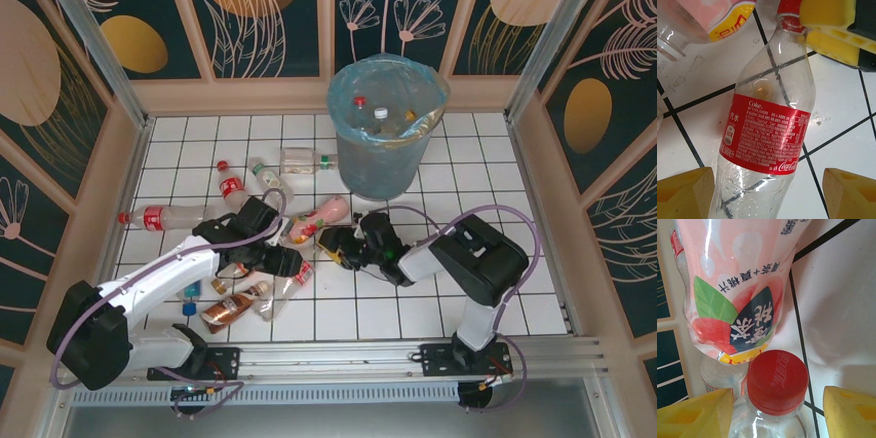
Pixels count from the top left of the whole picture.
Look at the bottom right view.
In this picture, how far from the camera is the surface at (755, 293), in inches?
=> around 3.3 inches
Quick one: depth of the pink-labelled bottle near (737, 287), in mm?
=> around 75 millimeters
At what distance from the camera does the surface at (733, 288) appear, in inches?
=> around 3.0 inches
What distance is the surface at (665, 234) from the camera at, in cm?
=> around 60.4 centimeters
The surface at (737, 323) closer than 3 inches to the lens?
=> no
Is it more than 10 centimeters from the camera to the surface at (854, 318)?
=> no
